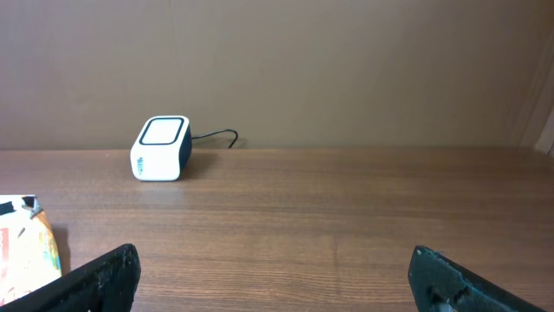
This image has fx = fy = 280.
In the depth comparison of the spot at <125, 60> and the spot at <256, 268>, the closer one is the spot at <256, 268>.
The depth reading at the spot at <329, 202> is 44.0 centimeters.
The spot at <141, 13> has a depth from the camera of 53.2 centimeters.
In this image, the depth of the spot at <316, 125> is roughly 62.0 centimeters.
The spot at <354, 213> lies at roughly 41.4 centimeters from the camera.
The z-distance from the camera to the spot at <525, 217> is 40.1 centimeters.
